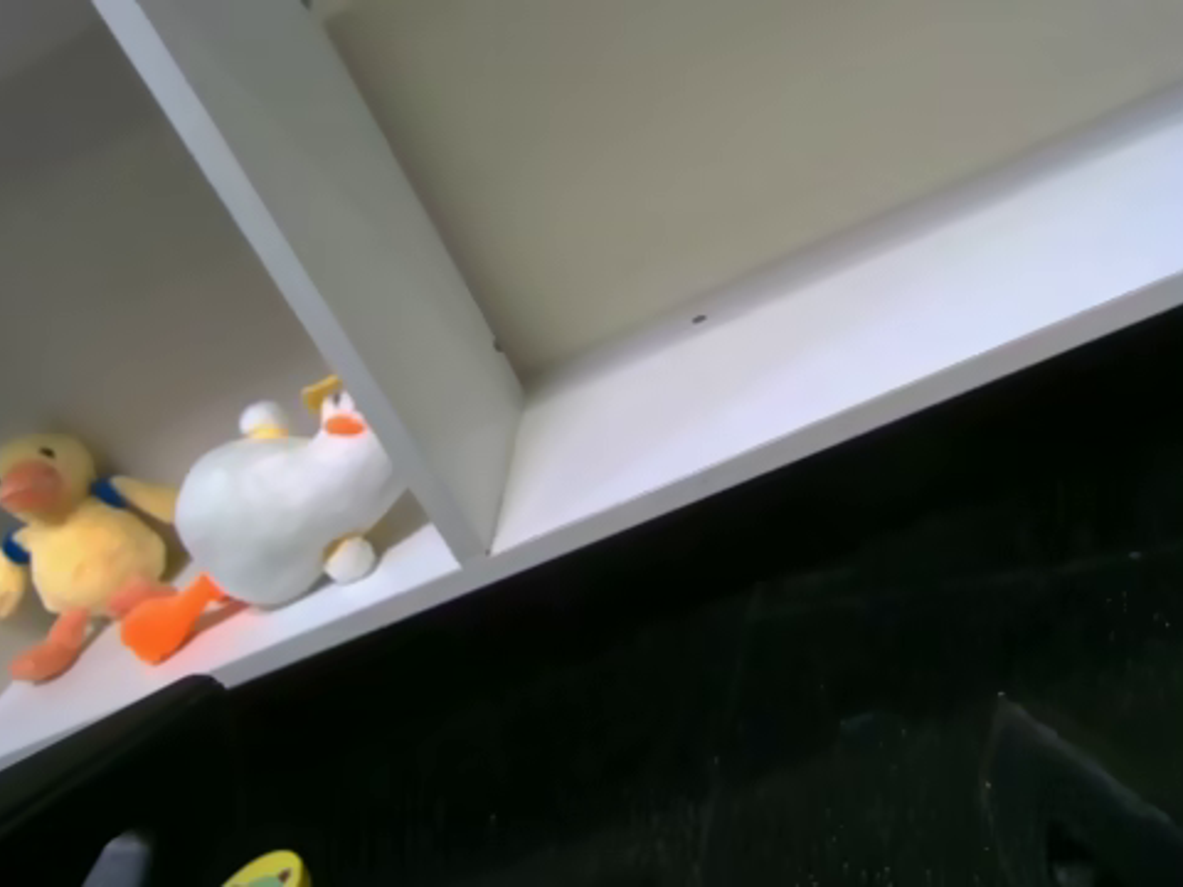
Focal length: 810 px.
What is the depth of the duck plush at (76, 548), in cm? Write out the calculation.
Physical size ≈ 12.7 cm
Edges: (73, 660), (80, 441)
Size in pixels = √((80 − 73)² + (660 − 441)²) = 219 px
Distance = focal length × physical size / size in pixels = 810 × 12.7 / 219 = 47.0 cm
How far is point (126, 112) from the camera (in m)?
0.408
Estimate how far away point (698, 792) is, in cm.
30.6
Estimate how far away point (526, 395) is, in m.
0.492
